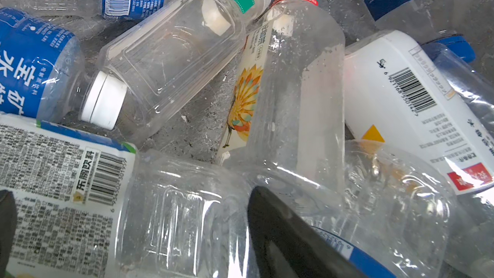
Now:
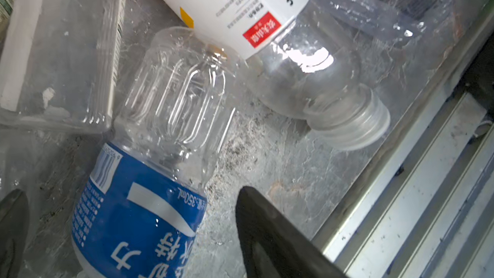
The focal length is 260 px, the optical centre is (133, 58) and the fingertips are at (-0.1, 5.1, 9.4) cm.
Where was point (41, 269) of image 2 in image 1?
out of view
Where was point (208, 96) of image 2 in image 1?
[437, 222]
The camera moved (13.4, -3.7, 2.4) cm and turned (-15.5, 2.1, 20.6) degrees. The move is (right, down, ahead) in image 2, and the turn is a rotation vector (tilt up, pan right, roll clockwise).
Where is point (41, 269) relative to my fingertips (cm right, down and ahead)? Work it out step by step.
Match in image 1: out of view, so can't triangulate
Depth ~ 16.4 cm
Right of the camera ~ -5.9 cm
Down from the camera ~ 12.5 cm
Offset = (right, down, depth) - fingertips = (-5.9, 12.5, 16.4) - (-0.1, 5.1, 9.4) = (-5.8, 7.4, 7.0) cm
Is that point where the fingertips would close? no
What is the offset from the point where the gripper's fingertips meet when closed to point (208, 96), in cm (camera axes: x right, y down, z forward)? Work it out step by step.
Match in image 1: (437, 222)
Lens distortion: small
Corrected for the turn = (437, 222) rotated by (15.5, -2.1, -20.6) degrees = (418, 35)
Parallax in x = 418 - 208 = 210 px
Pixels from centre = 418 - 133 = 285 px
Depth = (focal length * move right - pixels from centre * move ahead) / parallax = (260 * 13.4 - 285 * 2.4) / 210 = (3484 - 684) / 210 = 2800 / 210 = 13.3 cm
Right of the camera = (x - centre x) * depth / focal length = (208 - 133) * 13.3 / 260 = 3.8 cm
Down from the camera = (y - centre y) * depth / focal length = (96 - 58) * 13.3 / 260 = 1.9 cm
Offset = (right, down, depth) - fingertips = (3.8, 1.9, 13.3) - (-0.1, 5.1, 9.4) = (3.9, -3.2, 3.9) cm
Is that point where the fingertips would close? no
